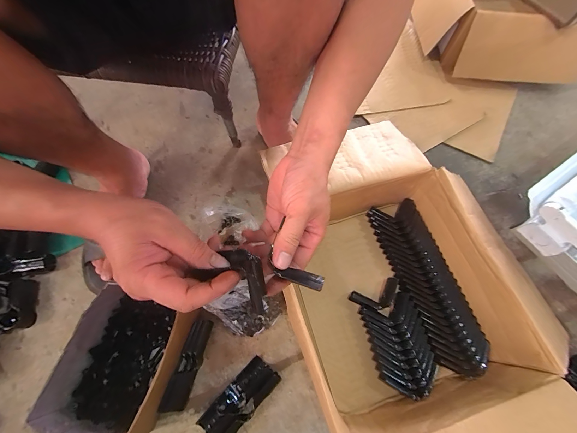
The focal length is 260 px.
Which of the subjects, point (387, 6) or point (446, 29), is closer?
point (387, 6)

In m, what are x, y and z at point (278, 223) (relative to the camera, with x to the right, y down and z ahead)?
(-0.013, 0.009, 0.327)

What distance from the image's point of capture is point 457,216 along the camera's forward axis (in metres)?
0.41

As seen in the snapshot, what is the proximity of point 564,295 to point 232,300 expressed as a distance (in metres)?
0.61

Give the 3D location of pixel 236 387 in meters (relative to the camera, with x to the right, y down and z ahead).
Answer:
(-0.086, 0.284, 0.428)

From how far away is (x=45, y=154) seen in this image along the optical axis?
0.33 metres

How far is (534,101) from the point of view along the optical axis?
638mm

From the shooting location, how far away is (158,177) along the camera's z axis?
0.57m

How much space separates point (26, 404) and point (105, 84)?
2.273 feet

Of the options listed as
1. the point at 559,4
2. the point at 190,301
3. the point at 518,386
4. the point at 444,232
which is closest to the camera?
the point at 190,301

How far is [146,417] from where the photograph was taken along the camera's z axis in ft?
1.18

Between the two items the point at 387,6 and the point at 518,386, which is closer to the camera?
the point at 387,6

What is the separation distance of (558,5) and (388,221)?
22.96 inches

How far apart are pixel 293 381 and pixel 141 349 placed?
26.5cm

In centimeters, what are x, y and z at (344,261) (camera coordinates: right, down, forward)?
(10.8, 8.7, 49.3)

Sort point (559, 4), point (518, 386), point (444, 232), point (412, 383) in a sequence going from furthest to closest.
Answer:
point (559, 4)
point (444, 232)
point (412, 383)
point (518, 386)

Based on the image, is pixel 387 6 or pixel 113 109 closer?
pixel 387 6

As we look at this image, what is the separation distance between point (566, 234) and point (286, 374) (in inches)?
17.37

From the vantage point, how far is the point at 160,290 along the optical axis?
0.690 feet

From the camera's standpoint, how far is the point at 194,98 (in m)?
0.66

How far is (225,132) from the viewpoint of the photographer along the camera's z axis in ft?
2.04

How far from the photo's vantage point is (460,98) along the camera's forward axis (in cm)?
64.3

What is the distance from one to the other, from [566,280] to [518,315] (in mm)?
106
